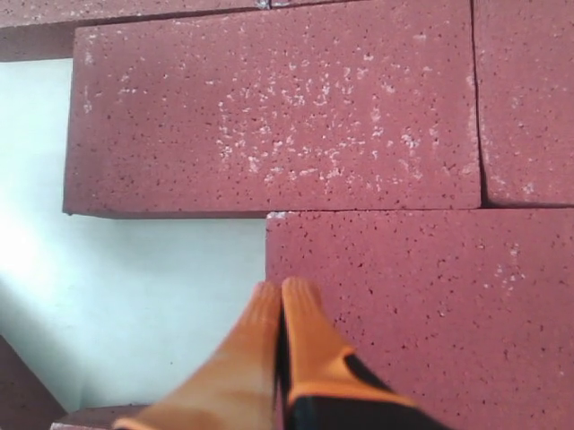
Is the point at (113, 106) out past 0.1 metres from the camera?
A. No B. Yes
B
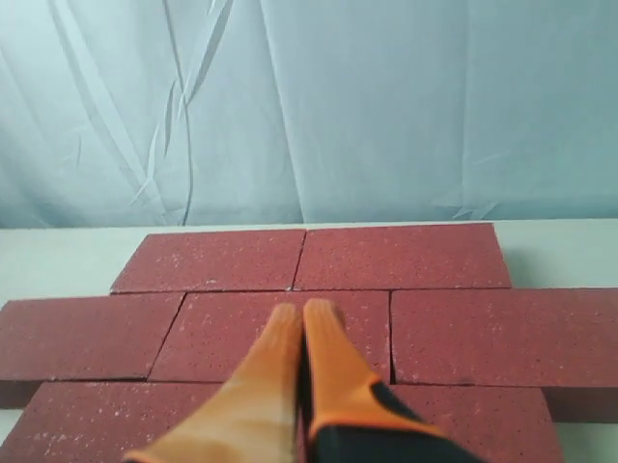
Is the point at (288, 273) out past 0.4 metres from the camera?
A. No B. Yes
B
